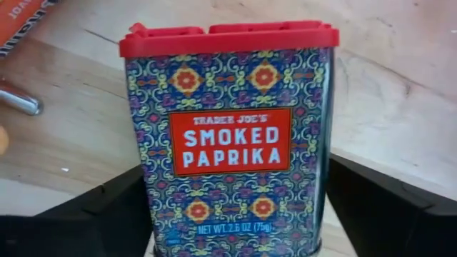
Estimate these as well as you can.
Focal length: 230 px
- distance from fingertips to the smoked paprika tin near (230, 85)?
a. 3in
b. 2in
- b
